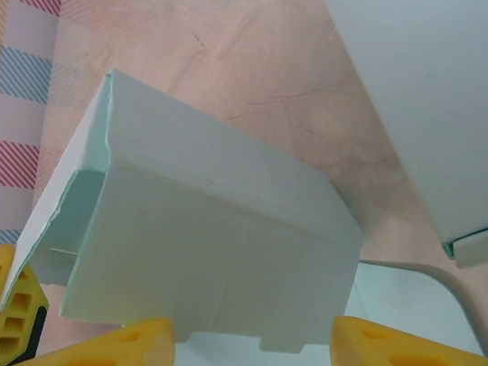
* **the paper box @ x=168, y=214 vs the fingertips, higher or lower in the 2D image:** Higher.
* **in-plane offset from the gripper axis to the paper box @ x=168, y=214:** 2 centimeters left, 3 centimeters up.
